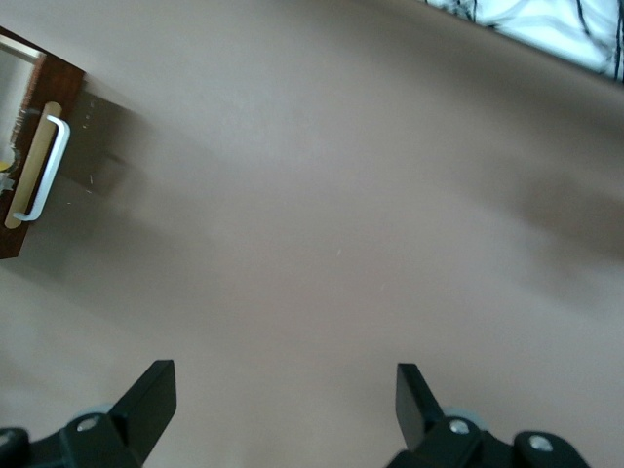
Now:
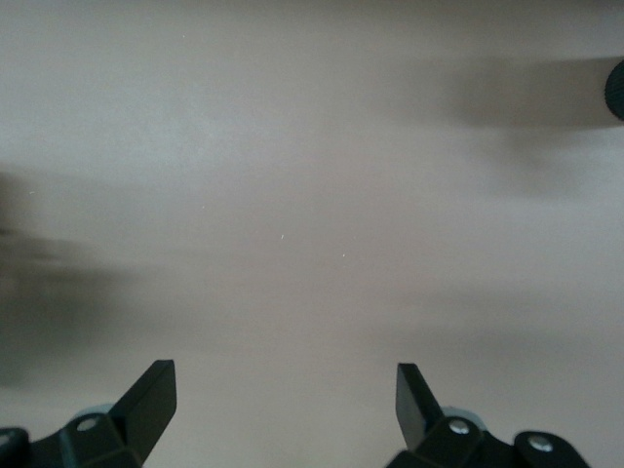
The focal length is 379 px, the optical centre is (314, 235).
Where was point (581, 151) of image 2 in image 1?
[611, 279]
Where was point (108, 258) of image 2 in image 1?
[191, 214]
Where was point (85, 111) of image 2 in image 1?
[222, 92]
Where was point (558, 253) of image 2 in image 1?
[561, 354]
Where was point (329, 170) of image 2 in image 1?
[398, 213]
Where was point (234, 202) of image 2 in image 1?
[311, 209]
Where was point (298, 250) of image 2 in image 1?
[348, 267]
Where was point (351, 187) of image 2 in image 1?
[411, 234]
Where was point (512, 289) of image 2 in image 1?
[511, 369]
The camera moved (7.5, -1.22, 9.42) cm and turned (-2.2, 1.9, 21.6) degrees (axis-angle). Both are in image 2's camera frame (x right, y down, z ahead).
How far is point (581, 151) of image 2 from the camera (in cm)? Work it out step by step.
Same point in image 1: (611, 279)
Lens distortion: small
Corrected for the turn = (611, 279) rotated by (2.2, -1.9, -21.6) degrees = (585, 156)
Disparity in y = 156 − 151 = 5 px, too small to triangulate
Depth ≈ 54.3 cm
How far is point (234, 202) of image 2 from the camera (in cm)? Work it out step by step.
Same point in image 1: (311, 209)
Lens distortion: small
Corrected for the turn = (311, 209) rotated by (2.2, -1.9, -21.6) degrees = (287, 200)
Disparity in x = 287 − 234 = 53 px
Pixels from centre = 287 − 314 = -27 px
Depth = (focal length × move right − pixels from centre × move ahead) / disparity = (379 × 7.5 − (-27) × 9.42) / 53 = (2842.5 − (-254.34)) / 53 = 3096.84 / 53 = 58.4 cm
